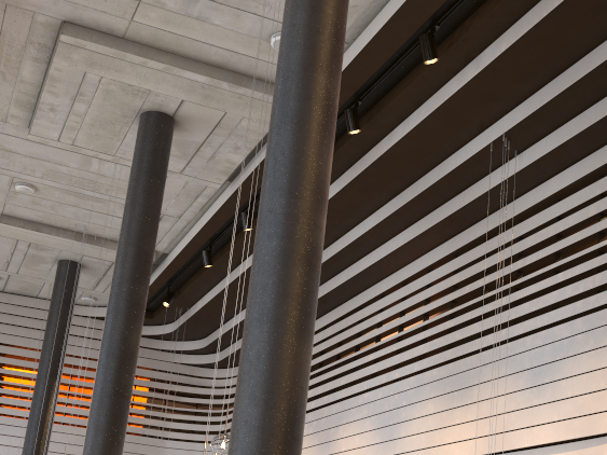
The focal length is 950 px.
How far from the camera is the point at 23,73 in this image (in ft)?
32.0

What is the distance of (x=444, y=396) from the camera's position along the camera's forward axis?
9.93 meters

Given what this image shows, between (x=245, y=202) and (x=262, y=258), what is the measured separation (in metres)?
6.74

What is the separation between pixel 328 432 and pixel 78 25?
626cm

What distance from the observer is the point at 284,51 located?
5.55 metres

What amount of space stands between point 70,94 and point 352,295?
4.95m

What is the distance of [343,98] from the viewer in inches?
365

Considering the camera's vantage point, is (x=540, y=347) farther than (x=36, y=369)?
No

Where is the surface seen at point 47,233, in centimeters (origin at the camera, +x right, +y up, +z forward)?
(-371, -8, 1361)

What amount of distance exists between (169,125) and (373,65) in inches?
94.6

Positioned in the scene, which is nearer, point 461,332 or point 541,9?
point 541,9

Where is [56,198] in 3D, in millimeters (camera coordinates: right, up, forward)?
(-3335, 392, 12720)

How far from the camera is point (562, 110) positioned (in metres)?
8.44

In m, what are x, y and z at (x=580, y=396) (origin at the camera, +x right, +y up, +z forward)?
(2.28, -1.40, 7.96)

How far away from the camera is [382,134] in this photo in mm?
9855

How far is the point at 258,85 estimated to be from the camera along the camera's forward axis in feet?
31.0

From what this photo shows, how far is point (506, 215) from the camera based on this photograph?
9778 millimetres

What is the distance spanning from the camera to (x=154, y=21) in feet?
28.6

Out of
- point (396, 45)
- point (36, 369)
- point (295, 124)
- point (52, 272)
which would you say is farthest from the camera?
point (36, 369)

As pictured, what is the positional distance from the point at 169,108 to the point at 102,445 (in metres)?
3.52

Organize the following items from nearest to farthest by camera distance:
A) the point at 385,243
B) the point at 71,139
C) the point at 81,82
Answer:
the point at 81,82, the point at 71,139, the point at 385,243

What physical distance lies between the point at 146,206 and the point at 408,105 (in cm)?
274

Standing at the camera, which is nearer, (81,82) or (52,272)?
(81,82)
